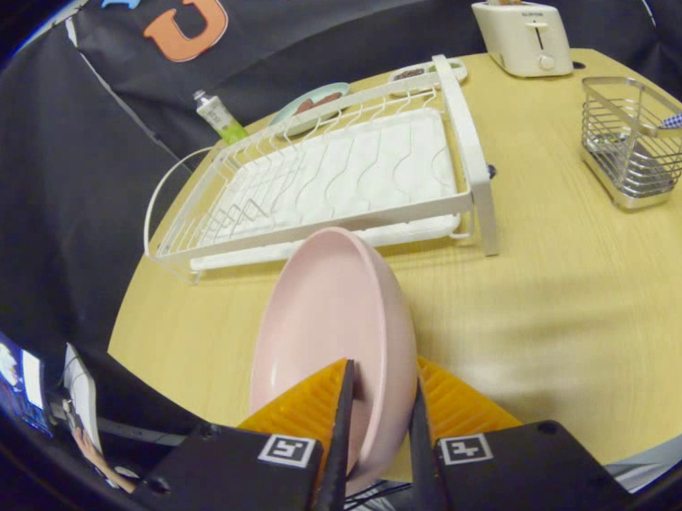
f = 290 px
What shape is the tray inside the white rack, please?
Roughly rectangular
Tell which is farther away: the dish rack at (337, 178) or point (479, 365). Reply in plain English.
The farther one is the dish rack at (337, 178).
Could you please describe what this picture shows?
A gripper with orange fingers holds a pink dish over a light wooden table, with a white rack, a cream toaster and a metal wire basket also in view.
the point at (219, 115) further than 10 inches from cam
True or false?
True
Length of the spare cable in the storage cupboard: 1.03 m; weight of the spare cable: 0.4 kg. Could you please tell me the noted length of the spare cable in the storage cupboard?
The spare cable is noted as 1.03 m long.
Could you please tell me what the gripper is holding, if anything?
A pink dish
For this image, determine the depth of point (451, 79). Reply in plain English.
The camera is 7.2 inches from point (451, 79).
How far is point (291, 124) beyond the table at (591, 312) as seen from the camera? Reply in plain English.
Point (291, 124) is farther by 9.6 inches.
